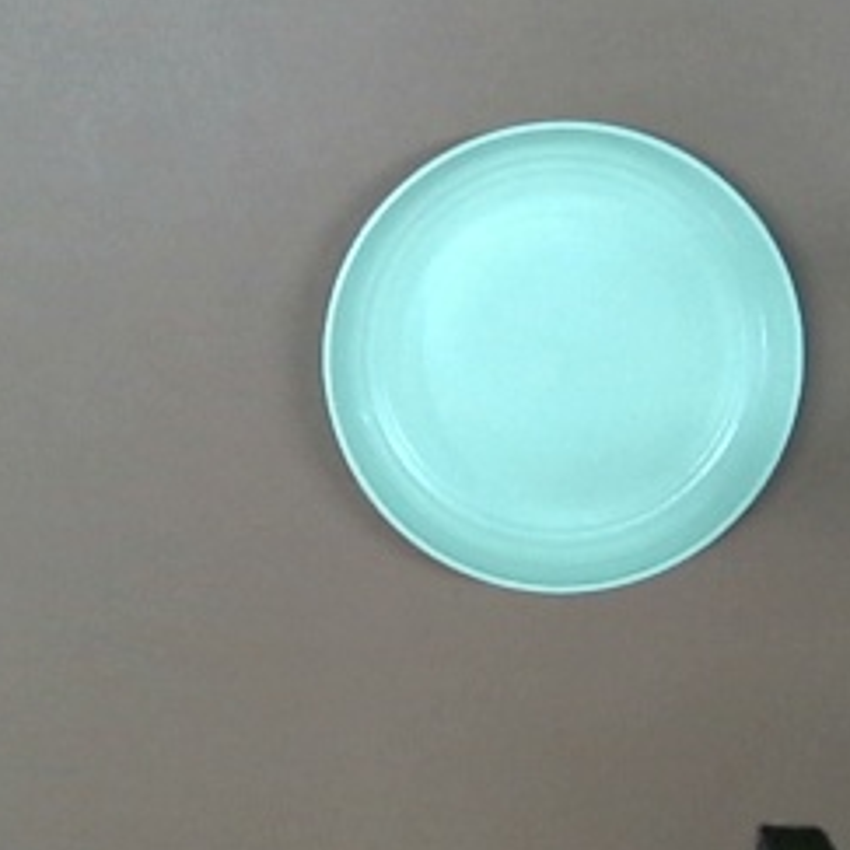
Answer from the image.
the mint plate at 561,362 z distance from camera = 58.8 centimetres
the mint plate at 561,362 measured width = 20.2 centimetres
